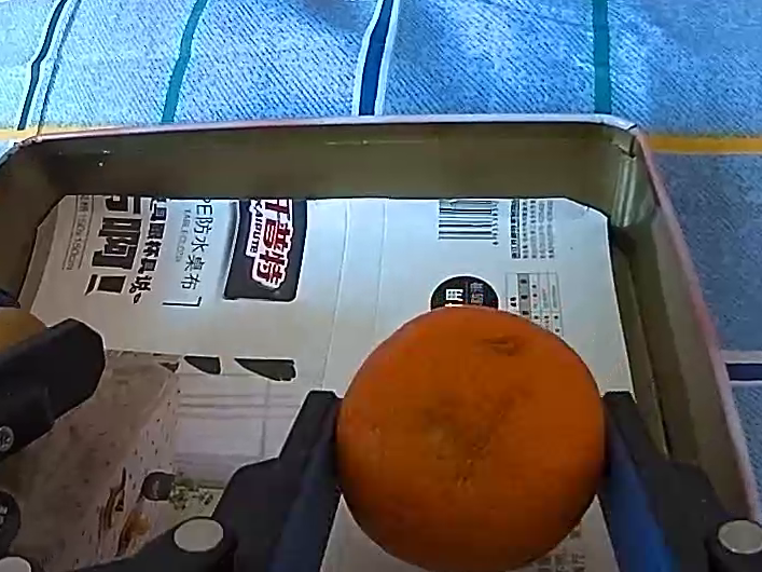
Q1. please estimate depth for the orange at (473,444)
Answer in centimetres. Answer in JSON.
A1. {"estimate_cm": 9.4}

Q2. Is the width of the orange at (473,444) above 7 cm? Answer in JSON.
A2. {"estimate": false}

